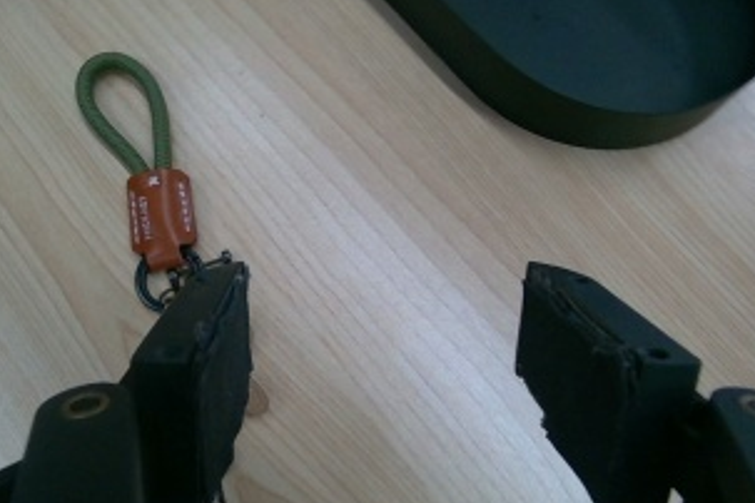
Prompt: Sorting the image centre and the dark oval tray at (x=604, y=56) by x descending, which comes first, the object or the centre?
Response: the object

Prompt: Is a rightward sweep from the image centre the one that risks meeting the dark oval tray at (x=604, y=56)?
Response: yes

